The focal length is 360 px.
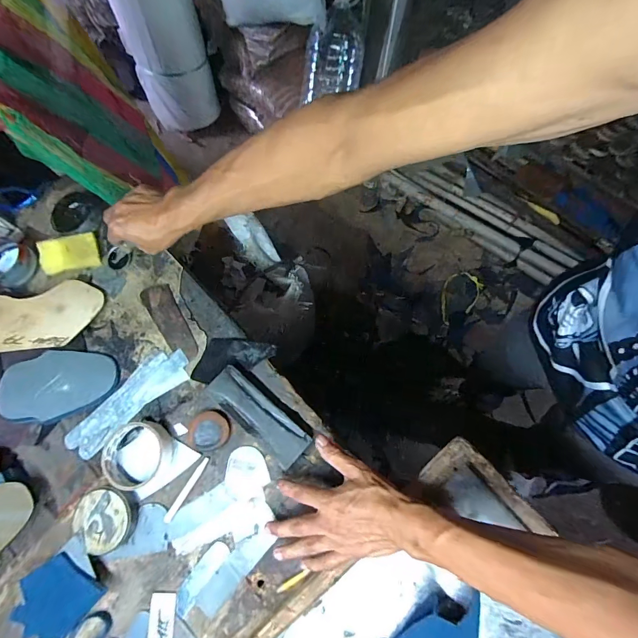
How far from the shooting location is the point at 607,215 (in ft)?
4.063

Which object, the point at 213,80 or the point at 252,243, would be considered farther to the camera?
the point at 213,80

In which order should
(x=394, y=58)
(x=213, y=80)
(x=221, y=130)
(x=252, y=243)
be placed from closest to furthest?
(x=252, y=243) → (x=394, y=58) → (x=213, y=80) → (x=221, y=130)

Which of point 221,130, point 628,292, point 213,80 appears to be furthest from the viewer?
point 221,130

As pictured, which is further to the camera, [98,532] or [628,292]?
[98,532]

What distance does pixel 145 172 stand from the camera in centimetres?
62.1

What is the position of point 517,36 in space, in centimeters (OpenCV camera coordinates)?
(10.4, -14.7, 18.8)

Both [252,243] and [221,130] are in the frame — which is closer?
[252,243]

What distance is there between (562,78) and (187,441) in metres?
0.509

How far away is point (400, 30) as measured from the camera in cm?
115.0

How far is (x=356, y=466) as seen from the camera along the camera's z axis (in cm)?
40.5

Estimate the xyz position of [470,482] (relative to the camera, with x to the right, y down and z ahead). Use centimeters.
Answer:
(16.7, 18.0, 39.5)

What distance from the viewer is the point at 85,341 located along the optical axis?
553 millimetres

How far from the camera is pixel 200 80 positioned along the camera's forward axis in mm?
1469

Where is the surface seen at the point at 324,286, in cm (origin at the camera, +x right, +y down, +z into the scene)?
(2.0, -12.4, 138.9)

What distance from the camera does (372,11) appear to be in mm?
1212

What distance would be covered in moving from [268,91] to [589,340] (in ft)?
4.792

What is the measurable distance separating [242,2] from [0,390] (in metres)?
1.311

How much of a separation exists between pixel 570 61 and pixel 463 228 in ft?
4.400

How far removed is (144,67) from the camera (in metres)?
1.419

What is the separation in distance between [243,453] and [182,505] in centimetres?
9.9

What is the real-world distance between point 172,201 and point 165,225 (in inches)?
1.22

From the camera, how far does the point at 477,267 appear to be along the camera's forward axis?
1403 mm
